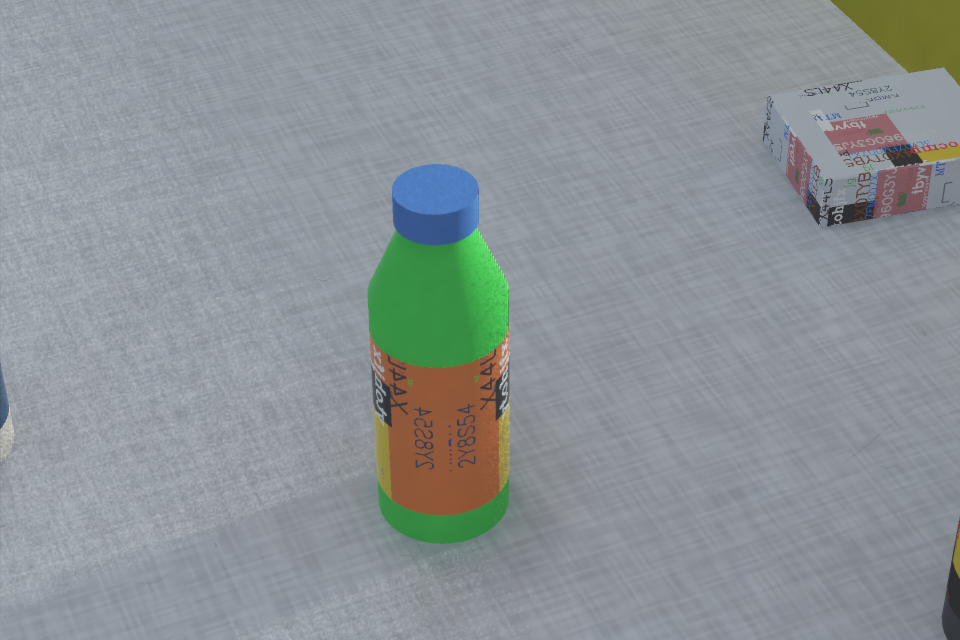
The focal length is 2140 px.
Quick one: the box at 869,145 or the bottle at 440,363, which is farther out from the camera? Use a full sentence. Ranking the bottle at 440,363 and the box at 869,145 by depth, the farther comes out as the box.
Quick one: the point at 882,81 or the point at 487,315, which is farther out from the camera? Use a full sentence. Ranking the point at 487,315 and the point at 882,81 by depth, the farther comes out as the point at 882,81.
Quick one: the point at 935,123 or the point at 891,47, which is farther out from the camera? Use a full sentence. Ranking the point at 891,47 and the point at 935,123 by depth, the farther comes out as the point at 891,47.
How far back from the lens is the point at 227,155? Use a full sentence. Looking through the camera, the point at 227,155 is about 100.9 centimeters away.
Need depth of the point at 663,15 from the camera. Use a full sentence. The distance from the camera to the point at 663,15 is 110.4 centimeters.
